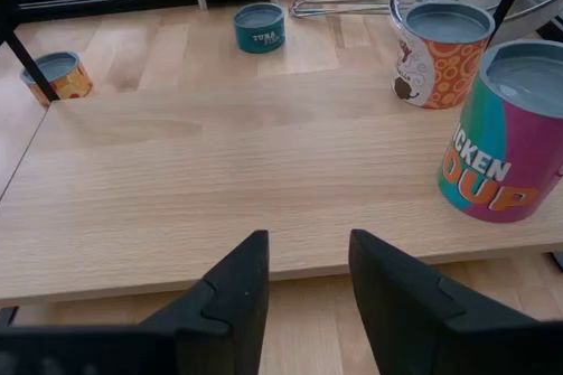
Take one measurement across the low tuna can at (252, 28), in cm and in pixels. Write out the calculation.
True size ≈ 5.8 cm
Endpoints: (236, 30), (283, 25)
Size in pixels = sqrt((283 - 236)^2 + (30 - 25)^2) = 47 px
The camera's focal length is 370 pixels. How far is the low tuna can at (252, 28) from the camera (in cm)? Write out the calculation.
Distance = focal length * true size / size in pixels = 370 * 5.8 / 47 = 45.7 cm
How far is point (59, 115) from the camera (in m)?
0.33
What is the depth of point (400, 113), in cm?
29.6
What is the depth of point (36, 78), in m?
0.32
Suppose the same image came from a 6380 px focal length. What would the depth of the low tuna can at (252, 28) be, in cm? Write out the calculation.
Distance = focal length * true size / size in pixels = 6380 * 5.8 / 47 = 787.3 cm
